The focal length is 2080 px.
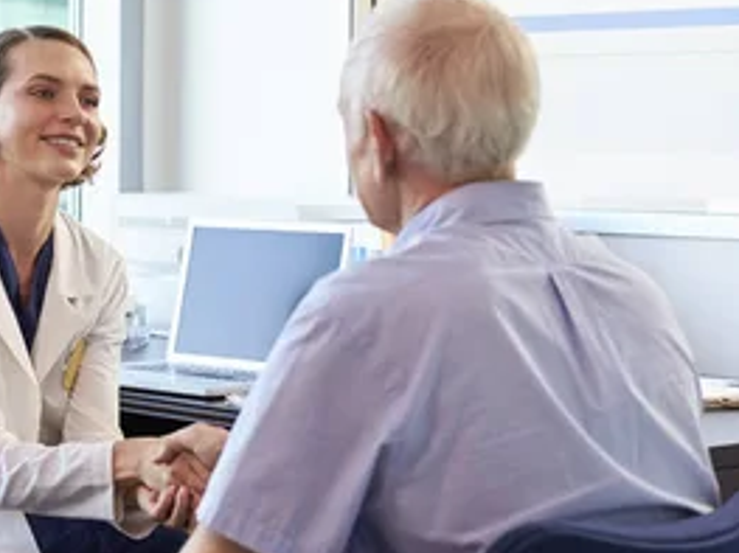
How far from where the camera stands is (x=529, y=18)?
4232 mm

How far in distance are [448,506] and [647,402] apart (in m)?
0.27

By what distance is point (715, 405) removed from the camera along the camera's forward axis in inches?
133

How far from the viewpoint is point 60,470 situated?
9.82 feet

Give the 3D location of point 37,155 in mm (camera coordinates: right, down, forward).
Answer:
(-544, -198, 3392)

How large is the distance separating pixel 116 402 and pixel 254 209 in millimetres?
1050

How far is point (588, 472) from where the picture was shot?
6.82 ft

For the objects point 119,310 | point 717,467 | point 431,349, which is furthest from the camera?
point 119,310

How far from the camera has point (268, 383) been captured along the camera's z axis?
2.07 meters

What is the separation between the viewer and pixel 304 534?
2041mm

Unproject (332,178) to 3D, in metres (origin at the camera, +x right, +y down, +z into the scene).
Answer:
(-0.08, -0.22, 4.74)

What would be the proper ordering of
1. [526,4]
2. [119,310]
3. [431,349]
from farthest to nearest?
[526,4] > [119,310] > [431,349]

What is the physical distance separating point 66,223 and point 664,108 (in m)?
1.21

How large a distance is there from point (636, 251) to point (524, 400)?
6.31 ft

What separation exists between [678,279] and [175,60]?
1.71 metres

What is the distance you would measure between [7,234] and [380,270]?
1.38m

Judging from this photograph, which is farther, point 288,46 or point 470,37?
point 288,46

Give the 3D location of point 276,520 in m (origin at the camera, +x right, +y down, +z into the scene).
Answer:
(-0.09, 0.24, 2.04)

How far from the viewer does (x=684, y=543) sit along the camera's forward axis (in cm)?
197

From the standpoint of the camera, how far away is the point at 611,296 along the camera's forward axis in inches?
86.7

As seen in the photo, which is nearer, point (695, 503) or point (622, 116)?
point (695, 503)

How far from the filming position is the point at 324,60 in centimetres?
470

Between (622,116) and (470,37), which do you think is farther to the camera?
(622,116)
